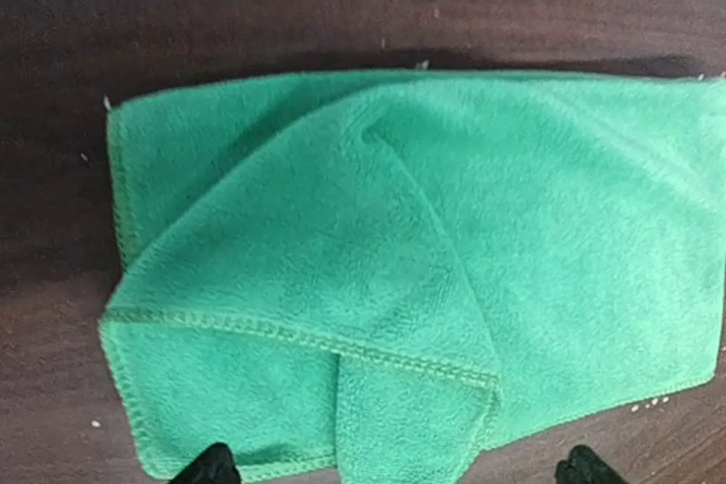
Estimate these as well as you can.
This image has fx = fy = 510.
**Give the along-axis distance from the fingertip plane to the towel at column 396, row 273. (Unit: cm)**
About 8.1 centimeters

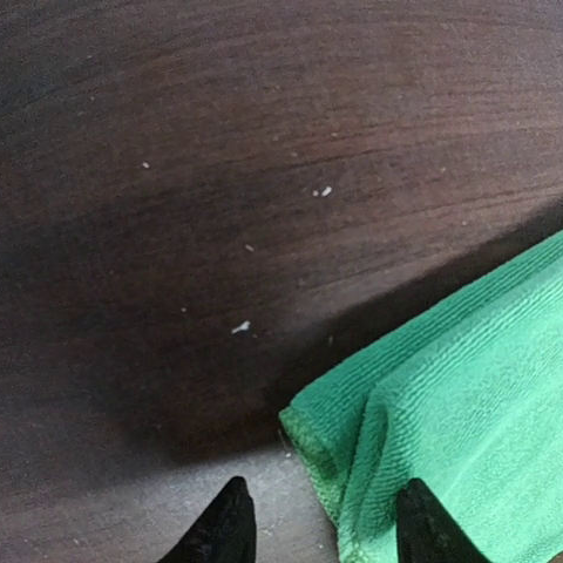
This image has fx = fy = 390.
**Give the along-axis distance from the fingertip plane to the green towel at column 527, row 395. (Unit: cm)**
About 3.7 centimeters

